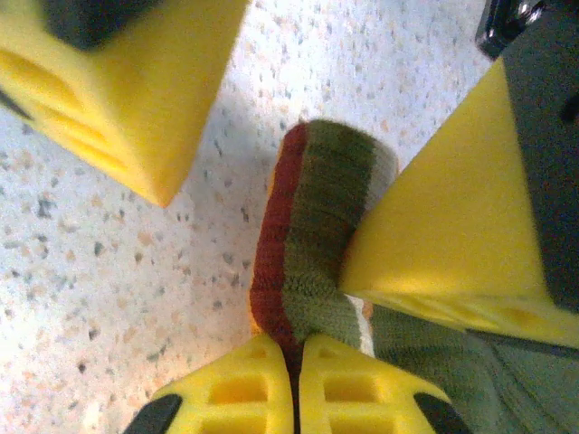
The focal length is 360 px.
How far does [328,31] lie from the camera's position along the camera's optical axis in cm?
15.2

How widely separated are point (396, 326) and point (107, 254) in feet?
0.32

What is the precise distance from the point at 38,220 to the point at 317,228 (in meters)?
0.08

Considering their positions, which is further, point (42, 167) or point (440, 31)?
point (440, 31)

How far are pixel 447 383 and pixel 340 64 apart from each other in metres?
0.13

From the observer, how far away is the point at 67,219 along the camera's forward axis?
98mm

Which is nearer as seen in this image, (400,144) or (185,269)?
(185,269)

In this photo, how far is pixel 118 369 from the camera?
0.09 meters

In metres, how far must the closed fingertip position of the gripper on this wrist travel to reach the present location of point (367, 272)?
0.03

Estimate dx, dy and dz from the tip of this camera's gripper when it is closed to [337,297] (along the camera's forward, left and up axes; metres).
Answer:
(0.006, -0.012, 0.013)

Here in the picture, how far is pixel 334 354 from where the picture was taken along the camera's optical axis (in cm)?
7.7

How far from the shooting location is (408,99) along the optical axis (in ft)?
0.53

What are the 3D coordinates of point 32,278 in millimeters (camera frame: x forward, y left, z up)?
(91, 68, -15)

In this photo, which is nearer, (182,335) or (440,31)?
(182,335)

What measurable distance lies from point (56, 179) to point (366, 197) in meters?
0.09

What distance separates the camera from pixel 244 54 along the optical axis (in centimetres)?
13.2

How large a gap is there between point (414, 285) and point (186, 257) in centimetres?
6.9

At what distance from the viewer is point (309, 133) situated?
0.352 ft

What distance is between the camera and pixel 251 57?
0.13 metres

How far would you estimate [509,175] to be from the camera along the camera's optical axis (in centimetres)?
5.2

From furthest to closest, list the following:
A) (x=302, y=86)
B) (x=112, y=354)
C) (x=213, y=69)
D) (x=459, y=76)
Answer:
(x=459, y=76), (x=302, y=86), (x=112, y=354), (x=213, y=69)

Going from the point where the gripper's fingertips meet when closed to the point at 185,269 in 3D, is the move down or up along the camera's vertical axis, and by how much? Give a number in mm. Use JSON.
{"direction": "up", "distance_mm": 20}

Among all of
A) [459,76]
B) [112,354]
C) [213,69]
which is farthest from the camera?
[459,76]

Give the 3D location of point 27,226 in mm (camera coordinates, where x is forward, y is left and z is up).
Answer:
(94, 70, -2)

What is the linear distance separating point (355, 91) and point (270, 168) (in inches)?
2.20

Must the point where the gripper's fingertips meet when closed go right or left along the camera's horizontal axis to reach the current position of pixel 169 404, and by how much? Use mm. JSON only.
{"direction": "left", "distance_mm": 22}

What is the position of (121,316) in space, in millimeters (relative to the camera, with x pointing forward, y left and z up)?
(97, 47, -27)
